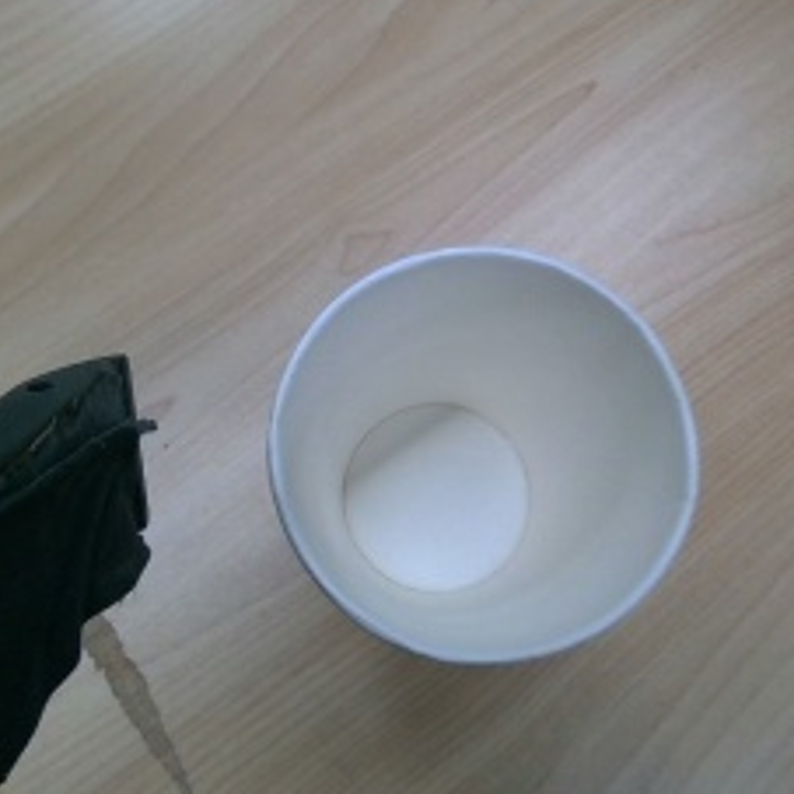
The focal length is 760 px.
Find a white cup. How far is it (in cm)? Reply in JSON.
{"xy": [480, 428], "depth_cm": 22.2}
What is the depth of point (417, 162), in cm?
24.9
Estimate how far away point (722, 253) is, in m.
0.249
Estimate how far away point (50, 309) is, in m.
0.225
